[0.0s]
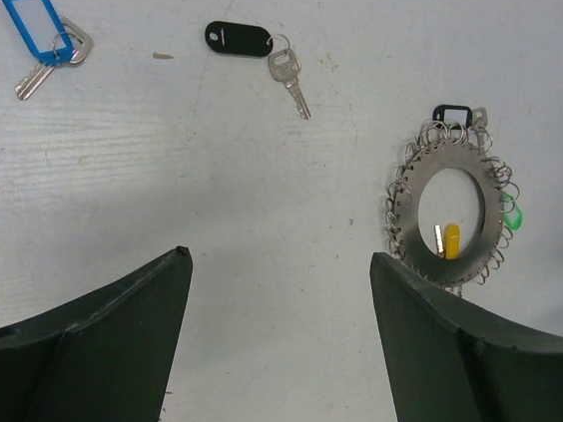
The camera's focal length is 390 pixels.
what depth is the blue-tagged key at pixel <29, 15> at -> roughly 217 millimeters
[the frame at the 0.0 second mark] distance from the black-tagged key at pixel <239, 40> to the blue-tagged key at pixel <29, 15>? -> roughly 121 millimeters
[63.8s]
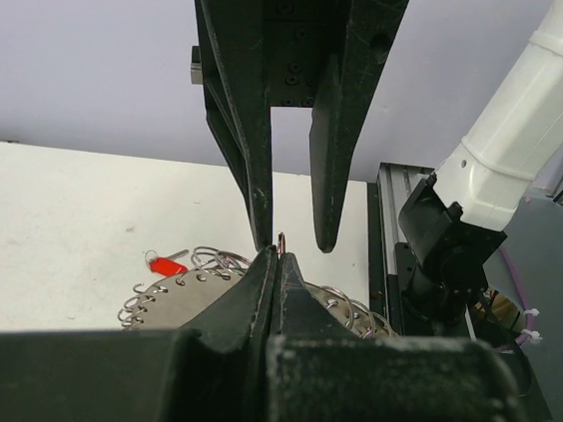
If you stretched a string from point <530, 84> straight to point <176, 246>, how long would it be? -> roughly 410 millimeters
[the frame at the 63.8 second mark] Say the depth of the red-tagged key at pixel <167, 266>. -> roughly 472 millimeters
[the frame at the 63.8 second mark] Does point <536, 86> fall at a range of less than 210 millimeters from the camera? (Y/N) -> N
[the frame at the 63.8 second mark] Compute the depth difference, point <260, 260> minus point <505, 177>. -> roughly -177 millimeters
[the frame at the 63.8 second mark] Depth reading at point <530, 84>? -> roughly 274 millimeters
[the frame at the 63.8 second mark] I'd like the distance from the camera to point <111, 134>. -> roughly 720 millimeters
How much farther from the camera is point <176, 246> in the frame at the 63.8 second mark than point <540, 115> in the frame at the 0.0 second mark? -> 83 millimeters
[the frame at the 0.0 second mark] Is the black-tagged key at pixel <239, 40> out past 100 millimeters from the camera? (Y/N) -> Y
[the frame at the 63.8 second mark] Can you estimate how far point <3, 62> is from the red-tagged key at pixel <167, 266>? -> roughly 501 millimeters
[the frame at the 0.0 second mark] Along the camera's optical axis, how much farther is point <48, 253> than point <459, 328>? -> roughly 155 millimeters
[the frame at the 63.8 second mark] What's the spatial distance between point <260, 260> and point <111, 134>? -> roughly 682 millimeters
